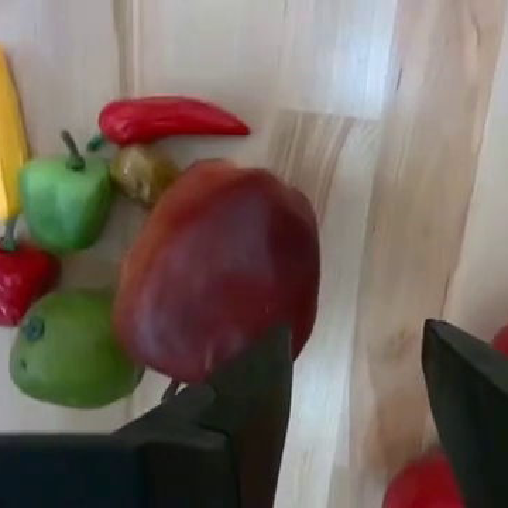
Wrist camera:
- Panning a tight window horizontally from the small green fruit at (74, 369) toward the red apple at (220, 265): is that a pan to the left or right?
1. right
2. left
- 1
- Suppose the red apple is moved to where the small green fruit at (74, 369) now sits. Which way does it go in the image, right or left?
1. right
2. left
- 2
